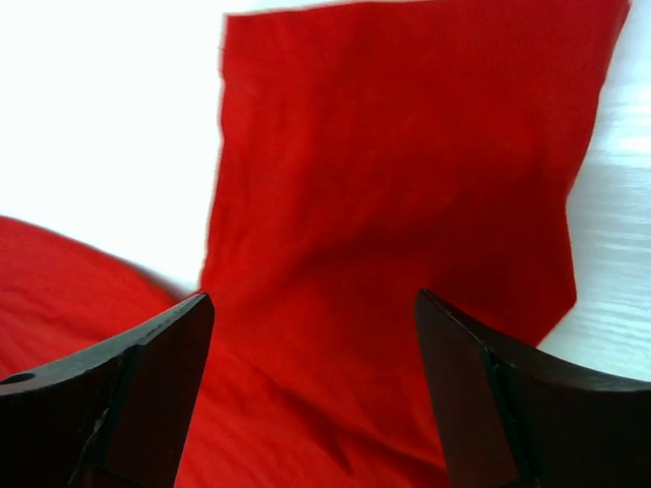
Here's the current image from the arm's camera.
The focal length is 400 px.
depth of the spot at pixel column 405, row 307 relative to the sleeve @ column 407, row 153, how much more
2.2 cm
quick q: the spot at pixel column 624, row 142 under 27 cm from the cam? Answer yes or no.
yes
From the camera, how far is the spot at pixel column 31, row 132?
26.3 cm
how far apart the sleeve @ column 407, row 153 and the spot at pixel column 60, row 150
22.9 cm
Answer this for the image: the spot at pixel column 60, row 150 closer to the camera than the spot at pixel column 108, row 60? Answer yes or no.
no
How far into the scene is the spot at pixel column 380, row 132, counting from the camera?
14.5 cm
